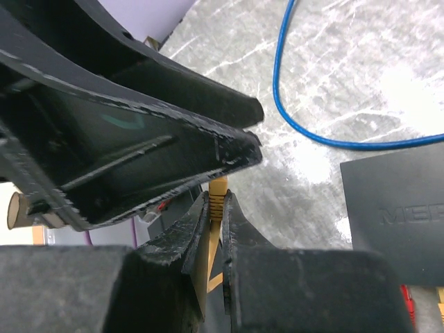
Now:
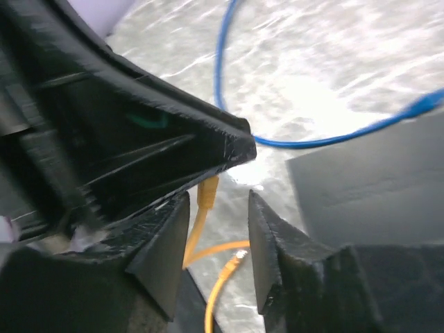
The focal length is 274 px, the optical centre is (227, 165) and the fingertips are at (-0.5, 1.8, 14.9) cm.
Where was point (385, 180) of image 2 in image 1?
out of view
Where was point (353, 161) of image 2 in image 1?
[424, 173]
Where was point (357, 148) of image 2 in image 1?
[433, 158]
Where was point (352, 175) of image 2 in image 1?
[420, 190]
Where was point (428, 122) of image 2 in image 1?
out of view
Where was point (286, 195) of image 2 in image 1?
[339, 202]
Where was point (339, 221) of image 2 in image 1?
[396, 243]
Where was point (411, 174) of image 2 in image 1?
out of view
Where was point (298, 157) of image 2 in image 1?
[355, 161]
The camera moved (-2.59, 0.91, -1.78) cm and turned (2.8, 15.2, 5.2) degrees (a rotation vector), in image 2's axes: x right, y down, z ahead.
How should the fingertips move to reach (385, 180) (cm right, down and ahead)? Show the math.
In image 1: out of view, so can't triangulate
Depth ≈ 23.5 cm
Right of the camera ≈ 13.7 cm
Down from the camera ≈ 1.4 cm
Offset = (right, down, depth) - fingertips = (13.7, 1.4, 23.5) - (-0.5, 1.8, 14.9) = (14.2, -0.4, 8.6) cm
Between the fingers? no
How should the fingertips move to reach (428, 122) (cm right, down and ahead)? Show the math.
In image 1: out of view, so can't triangulate
Depth ≈ 22.8 cm
Right of the camera ≈ 17.0 cm
Down from the camera ≈ -3.6 cm
Offset = (right, down, depth) - fingertips = (17.0, -3.6, 22.8) - (-0.5, 1.8, 14.9) = (17.5, -5.4, 7.9) cm
Between the fingers? no
